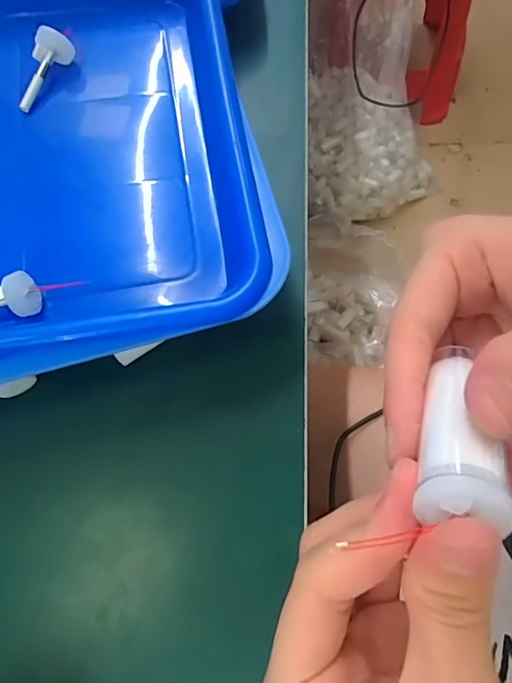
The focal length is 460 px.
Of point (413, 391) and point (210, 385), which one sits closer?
point (413, 391)

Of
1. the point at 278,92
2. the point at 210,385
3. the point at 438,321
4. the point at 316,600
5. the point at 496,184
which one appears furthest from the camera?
the point at 496,184

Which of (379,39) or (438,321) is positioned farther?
(379,39)

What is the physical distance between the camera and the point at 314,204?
101.4cm

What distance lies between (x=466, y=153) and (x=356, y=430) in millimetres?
992

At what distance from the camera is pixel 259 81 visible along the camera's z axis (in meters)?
0.32

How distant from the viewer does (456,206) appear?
43.55 inches

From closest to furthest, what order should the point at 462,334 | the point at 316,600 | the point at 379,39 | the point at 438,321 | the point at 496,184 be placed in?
the point at 316,600 < the point at 438,321 < the point at 462,334 < the point at 379,39 < the point at 496,184

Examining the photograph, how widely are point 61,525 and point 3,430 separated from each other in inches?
2.41

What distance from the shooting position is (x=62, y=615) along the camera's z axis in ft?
0.76

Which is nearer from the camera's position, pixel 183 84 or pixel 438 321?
pixel 438 321

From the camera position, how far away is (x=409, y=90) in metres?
1.10

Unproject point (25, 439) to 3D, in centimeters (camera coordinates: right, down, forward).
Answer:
(-12.8, 5.5, 25.8)

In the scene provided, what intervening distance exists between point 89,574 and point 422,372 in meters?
0.20

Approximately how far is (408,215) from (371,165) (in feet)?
0.54

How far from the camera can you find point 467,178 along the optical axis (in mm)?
1126

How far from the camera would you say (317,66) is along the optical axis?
2.954 feet

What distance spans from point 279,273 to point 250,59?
0.20 m

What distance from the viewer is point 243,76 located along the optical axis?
31.9cm

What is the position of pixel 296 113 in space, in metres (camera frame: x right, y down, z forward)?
(0.027, -0.151, 0.307)

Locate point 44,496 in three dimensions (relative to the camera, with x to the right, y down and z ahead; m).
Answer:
(-0.116, 0.085, 0.253)

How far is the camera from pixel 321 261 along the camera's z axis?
0.77m

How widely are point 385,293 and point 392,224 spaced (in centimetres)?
38.5
